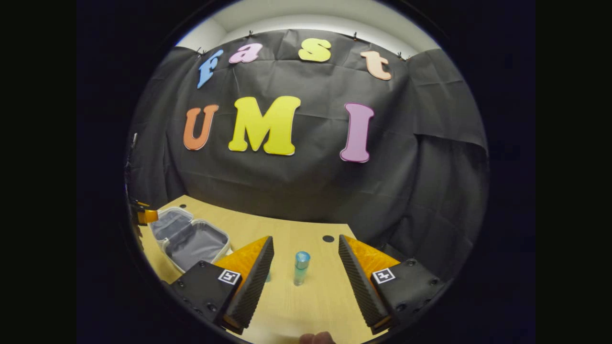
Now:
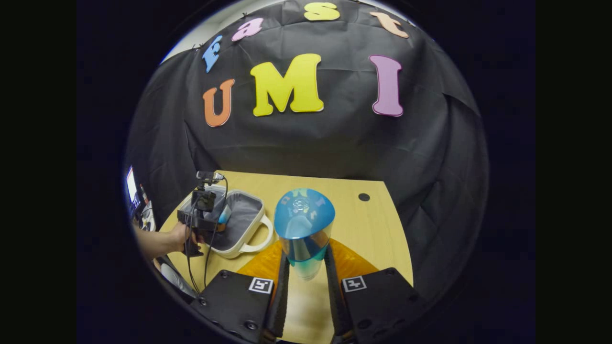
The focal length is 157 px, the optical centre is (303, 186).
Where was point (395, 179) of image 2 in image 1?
[359, 221]
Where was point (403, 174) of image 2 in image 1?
[366, 217]
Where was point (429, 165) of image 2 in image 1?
[392, 206]
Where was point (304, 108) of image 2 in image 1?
[276, 151]
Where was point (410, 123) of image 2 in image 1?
[376, 166]
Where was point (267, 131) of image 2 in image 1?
[239, 167]
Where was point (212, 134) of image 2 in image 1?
[186, 156]
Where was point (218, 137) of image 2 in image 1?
[192, 162]
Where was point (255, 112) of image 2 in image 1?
[230, 146]
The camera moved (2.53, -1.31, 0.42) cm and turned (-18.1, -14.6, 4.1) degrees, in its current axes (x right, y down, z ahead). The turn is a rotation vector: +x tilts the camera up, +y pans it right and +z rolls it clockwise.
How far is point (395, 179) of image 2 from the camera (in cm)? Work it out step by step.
Match in image 1: (359, 221)
Lens distortion: too large to triangulate
Depth ~ 73.4 cm
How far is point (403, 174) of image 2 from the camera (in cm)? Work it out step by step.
Match in image 1: (366, 217)
Lens distortion: too large to triangulate
Depth ~ 70.6 cm
